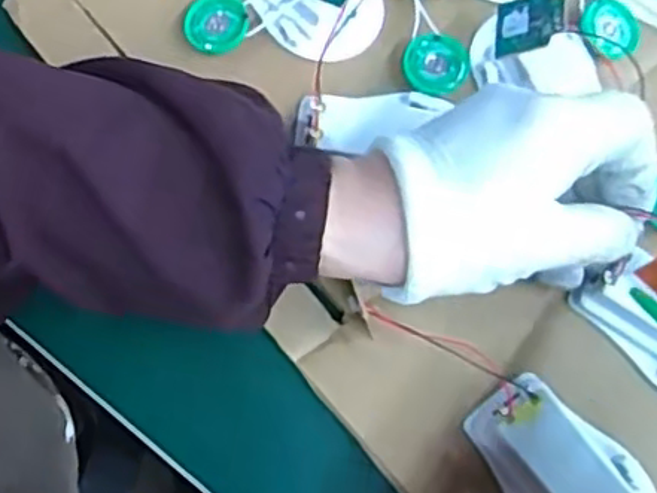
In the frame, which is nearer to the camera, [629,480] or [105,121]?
[105,121]

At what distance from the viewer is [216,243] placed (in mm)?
282

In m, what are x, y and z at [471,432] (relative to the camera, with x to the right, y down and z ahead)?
(0.056, 0.073, 0.341)

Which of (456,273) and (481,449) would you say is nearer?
(456,273)

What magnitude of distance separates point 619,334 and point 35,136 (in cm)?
24.2

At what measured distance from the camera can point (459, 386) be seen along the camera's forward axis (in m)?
0.348

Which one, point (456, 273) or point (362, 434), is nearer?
point (456, 273)

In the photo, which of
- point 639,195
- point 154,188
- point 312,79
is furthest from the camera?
point 312,79

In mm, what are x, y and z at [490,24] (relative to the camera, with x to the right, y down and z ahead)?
(75, -103, 397)

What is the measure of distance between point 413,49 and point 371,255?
12.2 cm

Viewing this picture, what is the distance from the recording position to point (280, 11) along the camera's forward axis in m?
0.379

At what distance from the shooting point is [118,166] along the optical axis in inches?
11.03

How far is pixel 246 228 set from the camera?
28.1 cm

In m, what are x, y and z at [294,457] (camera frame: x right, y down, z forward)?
(-0.014, 0.085, 0.340)

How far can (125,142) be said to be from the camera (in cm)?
28.6

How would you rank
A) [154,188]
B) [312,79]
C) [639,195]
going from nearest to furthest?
[154,188] < [639,195] < [312,79]

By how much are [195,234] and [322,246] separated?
4.4cm

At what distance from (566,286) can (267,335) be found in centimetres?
12.3

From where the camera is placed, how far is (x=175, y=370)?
34.1 cm

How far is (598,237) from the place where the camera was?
0.318 m

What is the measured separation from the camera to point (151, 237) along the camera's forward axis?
282 millimetres

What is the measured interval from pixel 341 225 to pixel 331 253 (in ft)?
0.035

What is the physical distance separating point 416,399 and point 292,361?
5.2cm
